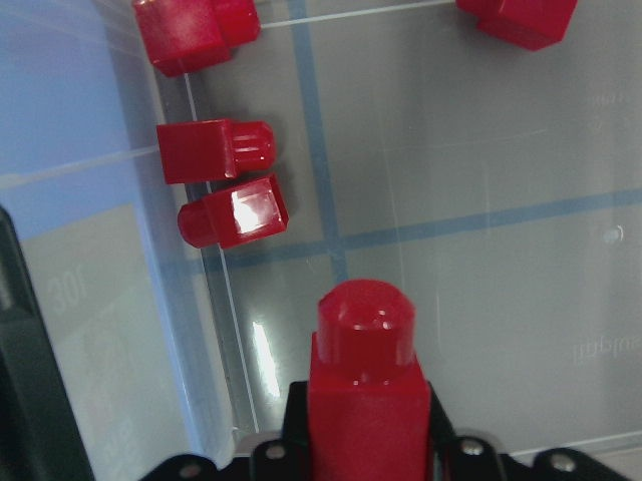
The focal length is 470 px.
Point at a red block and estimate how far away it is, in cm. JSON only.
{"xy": [368, 391], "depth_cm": 12.1}
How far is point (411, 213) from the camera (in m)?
0.30
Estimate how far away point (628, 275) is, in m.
0.32
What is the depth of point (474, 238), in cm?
30.8
